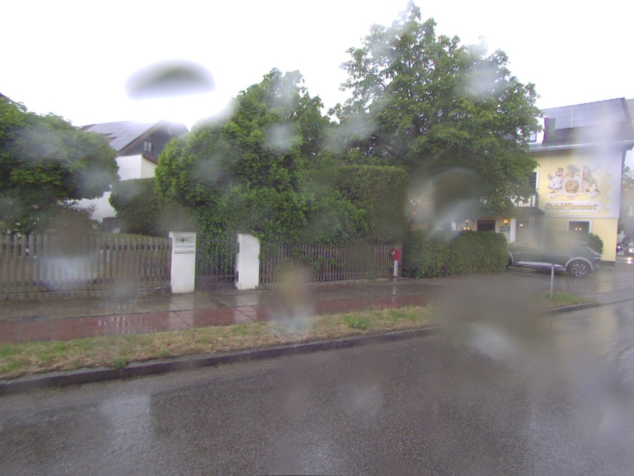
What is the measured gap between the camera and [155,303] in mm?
7800

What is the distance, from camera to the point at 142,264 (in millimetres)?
7767

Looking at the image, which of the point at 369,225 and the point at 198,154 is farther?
the point at 369,225

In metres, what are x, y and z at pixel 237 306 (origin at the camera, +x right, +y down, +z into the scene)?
(-1.86, 1.54, 8.99)

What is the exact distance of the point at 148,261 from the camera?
7807 mm

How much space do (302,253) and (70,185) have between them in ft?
21.0

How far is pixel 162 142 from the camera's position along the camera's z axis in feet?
31.8

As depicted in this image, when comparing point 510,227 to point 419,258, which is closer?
point 419,258

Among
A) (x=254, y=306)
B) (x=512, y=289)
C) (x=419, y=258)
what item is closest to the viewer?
(x=254, y=306)

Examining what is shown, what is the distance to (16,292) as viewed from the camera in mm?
6558

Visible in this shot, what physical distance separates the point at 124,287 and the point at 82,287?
727 mm

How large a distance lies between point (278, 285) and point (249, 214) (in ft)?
6.08

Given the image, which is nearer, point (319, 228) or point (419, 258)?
point (319, 228)

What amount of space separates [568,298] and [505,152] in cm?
531

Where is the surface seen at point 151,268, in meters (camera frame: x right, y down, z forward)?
(-3.40, 0.60, 7.83)

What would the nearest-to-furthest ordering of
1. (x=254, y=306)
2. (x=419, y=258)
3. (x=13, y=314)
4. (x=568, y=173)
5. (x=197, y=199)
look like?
1. (x=13, y=314)
2. (x=254, y=306)
3. (x=197, y=199)
4. (x=419, y=258)
5. (x=568, y=173)

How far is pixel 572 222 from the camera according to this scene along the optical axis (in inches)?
957

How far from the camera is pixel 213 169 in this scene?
29.2ft

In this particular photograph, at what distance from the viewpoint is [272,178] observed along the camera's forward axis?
9.33 metres

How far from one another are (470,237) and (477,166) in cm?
337

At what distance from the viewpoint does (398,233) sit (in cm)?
1264

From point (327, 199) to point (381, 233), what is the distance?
88.0 inches

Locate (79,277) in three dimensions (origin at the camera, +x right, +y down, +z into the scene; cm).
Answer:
(-452, 72, 720)
